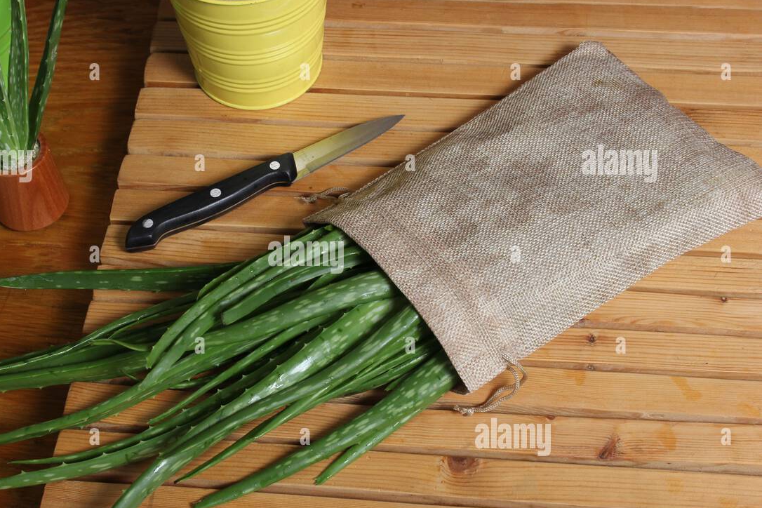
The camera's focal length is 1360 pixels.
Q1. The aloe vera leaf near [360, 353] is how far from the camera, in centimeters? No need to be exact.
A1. 76

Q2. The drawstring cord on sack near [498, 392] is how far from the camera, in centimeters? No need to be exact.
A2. 80

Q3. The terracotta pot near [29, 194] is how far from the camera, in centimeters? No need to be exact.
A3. 88

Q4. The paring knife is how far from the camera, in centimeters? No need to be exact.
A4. 86

